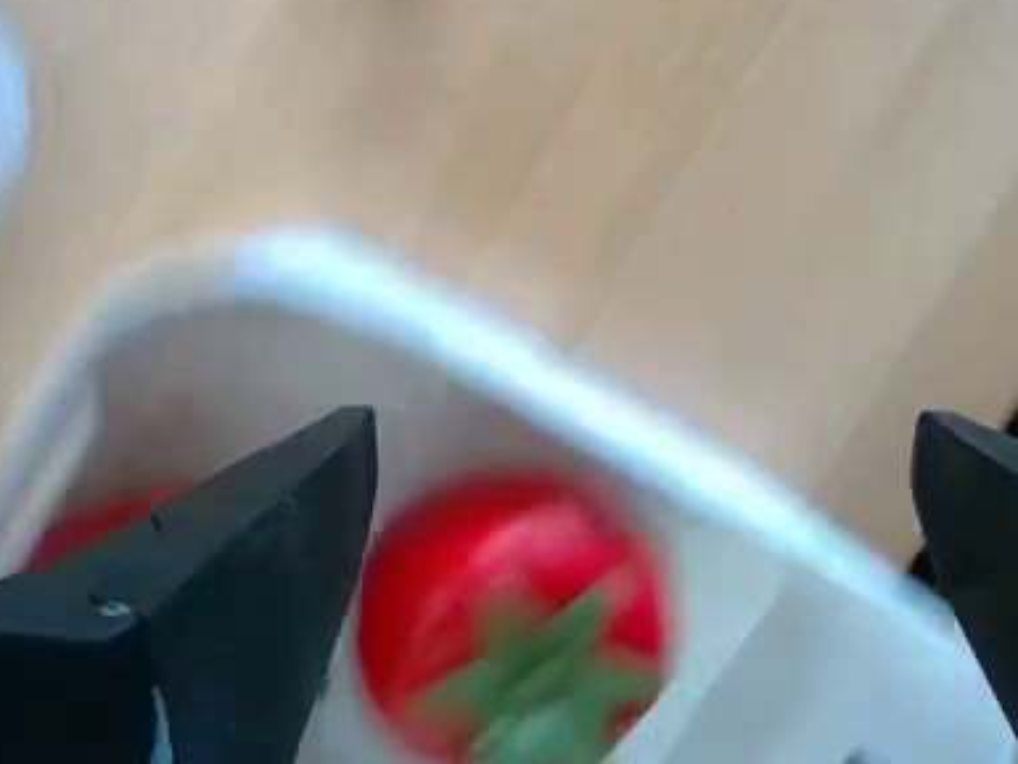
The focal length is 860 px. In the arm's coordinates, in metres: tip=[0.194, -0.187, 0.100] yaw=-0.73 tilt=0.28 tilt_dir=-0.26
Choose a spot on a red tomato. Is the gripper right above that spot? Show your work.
Red tomato: at (564, 567)
Where the gripper would land: (473, 280)
Gap right in the picture ~ 0.014 m
Gap up in the picture ~ -0.062 m
Picture right, in the arm's axes = (cos(yaw), sin(yaw)) = (cos(-0.73), sin(-0.73)) = (0.745, -0.667)
Picture up, in the arm's axes = (-sin(yaw), cos(yaw)) = (0.667, 0.745)
Move = gap right * picture right + gap up * picture up = 0.014 * (0.745, -0.667) + (-0.062) * (0.667, 0.745) = (-0.031, -0.056) m
New position = tip + move = (0.194, -0.187) + (-0.031, -0.056) = (0.163, -0.243) m
Distance to move = sqrt((-0.031)**2 + (-0.056)**2) = 0.064 m
Lined up (within 0.02 m)? 0.064 >= 0.02, so no
